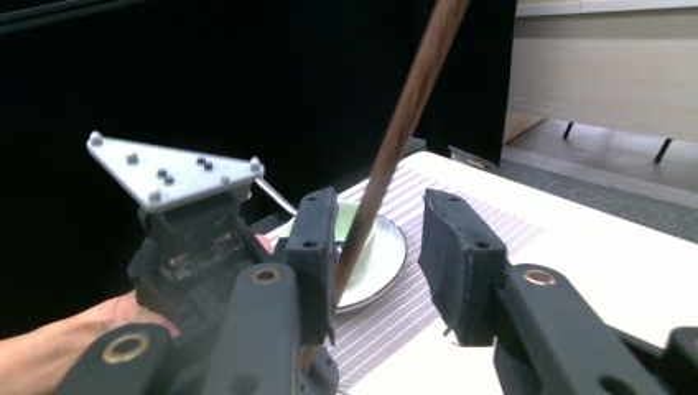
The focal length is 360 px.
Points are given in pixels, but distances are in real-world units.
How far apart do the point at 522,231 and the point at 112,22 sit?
112.1 cm

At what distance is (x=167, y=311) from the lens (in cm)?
17.9

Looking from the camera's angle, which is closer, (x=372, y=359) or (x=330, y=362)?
(x=330, y=362)

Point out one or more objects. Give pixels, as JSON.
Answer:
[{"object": "chopstick", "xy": [409, 107]}]

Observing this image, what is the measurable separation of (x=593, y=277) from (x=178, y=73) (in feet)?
3.812

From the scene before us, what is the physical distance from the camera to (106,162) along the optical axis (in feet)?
0.588

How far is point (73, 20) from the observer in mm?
911

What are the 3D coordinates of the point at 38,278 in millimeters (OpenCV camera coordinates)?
(-948, 254, 1087)

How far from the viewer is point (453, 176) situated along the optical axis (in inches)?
23.99

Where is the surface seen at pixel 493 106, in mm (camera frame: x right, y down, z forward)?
(585, -363, 1438)

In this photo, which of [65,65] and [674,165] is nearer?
[65,65]

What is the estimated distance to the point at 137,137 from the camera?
3.594 ft

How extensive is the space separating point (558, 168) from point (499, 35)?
76.4 centimetres

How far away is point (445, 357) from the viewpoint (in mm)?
344

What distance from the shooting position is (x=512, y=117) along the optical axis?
1954mm

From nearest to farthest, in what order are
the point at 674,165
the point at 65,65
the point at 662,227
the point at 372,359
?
1. the point at 372,359
2. the point at 65,65
3. the point at 662,227
4. the point at 674,165

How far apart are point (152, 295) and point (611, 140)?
7.133 feet

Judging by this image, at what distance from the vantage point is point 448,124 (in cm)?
169.4
